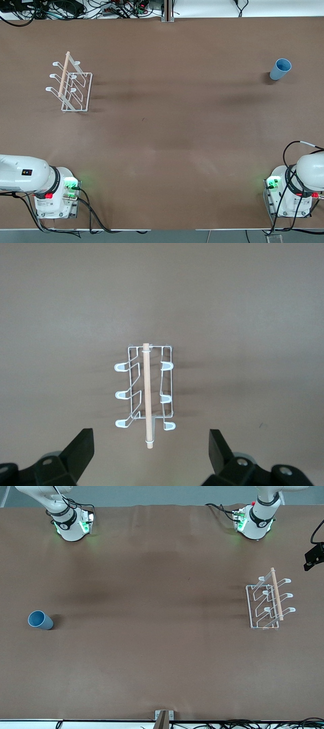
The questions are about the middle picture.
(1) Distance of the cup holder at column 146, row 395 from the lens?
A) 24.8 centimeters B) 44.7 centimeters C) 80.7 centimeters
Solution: B
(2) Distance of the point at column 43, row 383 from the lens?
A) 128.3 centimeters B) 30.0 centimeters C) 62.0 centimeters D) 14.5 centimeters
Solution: C
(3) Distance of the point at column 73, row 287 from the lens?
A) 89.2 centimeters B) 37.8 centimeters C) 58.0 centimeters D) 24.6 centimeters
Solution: C
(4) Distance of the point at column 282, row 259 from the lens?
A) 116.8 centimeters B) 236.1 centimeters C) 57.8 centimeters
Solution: C
